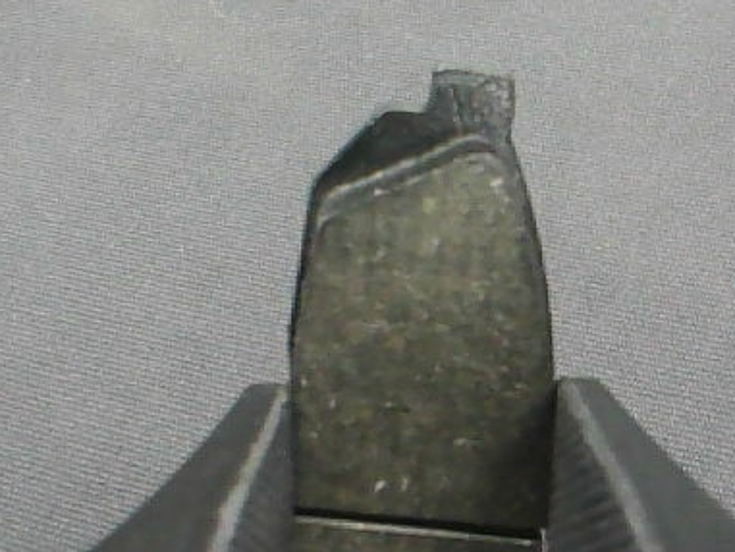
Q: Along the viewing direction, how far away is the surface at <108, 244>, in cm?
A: 43.3 cm
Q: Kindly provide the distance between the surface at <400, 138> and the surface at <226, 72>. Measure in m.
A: 0.365 m
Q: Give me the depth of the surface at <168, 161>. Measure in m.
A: 0.448 m
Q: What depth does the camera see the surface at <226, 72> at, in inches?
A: 18.4 in
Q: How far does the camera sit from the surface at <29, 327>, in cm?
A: 42.1 cm
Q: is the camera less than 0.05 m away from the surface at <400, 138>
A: No
